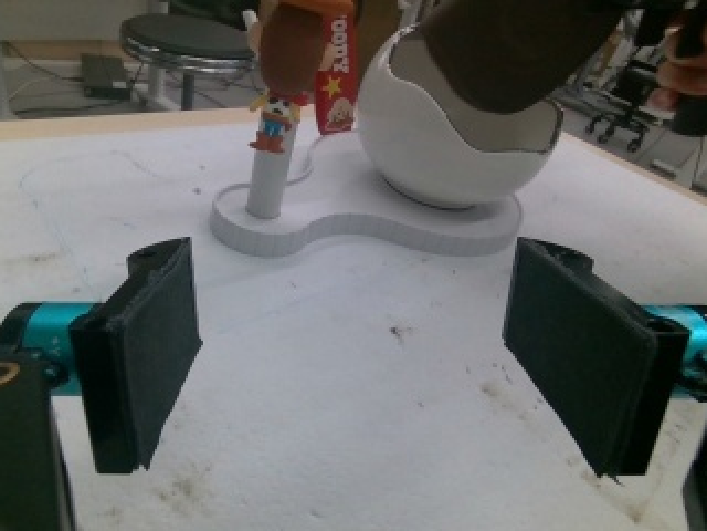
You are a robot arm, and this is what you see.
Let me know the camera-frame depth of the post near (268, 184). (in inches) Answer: The camera is separated from the post near (268, 184) by 10.4 inches.
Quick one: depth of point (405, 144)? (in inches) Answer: Point (405, 144) lies at roughly 11.9 inches from the camera.
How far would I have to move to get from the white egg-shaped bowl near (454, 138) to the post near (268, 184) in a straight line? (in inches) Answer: The white egg-shaped bowl near (454, 138) and the post near (268, 184) are 4.4 inches apart.
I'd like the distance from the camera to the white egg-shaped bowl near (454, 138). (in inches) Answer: As far as I can tell, the white egg-shaped bowl near (454, 138) is 11.3 inches from the camera.
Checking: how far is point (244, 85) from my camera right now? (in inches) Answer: The depth of point (244, 85) is 92.7 inches.
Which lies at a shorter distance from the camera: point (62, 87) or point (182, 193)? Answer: Of point (62, 87) and point (182, 193), nearest the camera position is point (182, 193).
